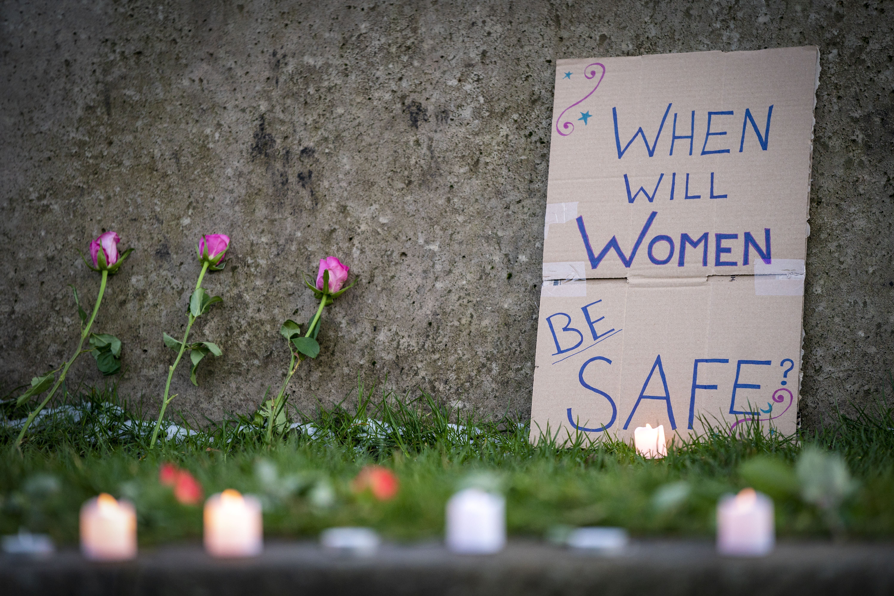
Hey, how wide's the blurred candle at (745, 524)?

0.04 m

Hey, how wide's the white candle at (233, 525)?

0.04 m

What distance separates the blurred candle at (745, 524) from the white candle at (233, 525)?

0.34 m

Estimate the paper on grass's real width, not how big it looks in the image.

0.31 m

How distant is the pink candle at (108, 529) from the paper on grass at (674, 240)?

0.72 m

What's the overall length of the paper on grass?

0.47 m

